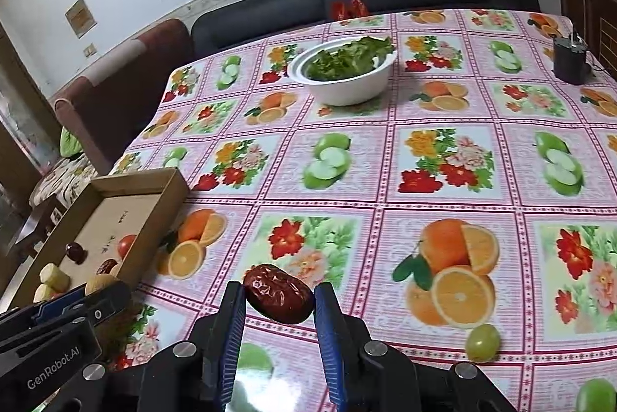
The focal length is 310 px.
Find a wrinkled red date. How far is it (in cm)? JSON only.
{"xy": [279, 300], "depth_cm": 11.1}
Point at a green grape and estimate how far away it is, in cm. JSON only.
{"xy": [483, 342], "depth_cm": 13.3}
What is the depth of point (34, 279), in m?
0.326
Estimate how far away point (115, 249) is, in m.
0.335
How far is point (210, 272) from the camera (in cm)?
26.9
